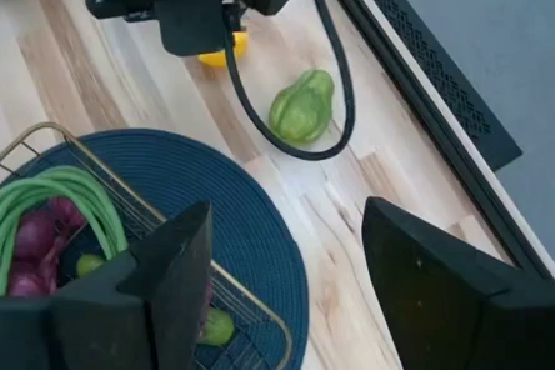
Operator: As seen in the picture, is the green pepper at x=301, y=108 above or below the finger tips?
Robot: Above.
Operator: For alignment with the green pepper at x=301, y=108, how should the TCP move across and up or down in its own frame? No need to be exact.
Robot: 4 centimeters right, 6 centimeters down.
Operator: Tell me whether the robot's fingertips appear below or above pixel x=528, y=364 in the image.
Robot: Above.
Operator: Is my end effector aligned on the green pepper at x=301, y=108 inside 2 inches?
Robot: no
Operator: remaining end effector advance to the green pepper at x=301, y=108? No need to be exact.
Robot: 34 centimeters forward.
